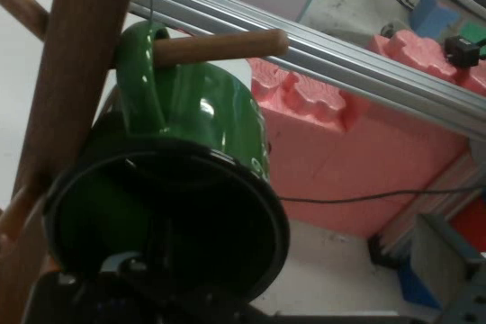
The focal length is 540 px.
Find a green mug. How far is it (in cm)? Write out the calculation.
Pixel: (202, 119)
Edges: (89, 137), (288, 230)
Apparent size = sqrt((288 - 89)**2 + (230 - 137)**2) = 220 px
Real size ~ 8.2 cm
Depth = focal length * real size / apparent size = 540 * 8.2 / 220 = 20.1 cm
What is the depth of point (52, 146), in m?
0.210
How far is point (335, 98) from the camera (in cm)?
121.2
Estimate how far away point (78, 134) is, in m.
0.206
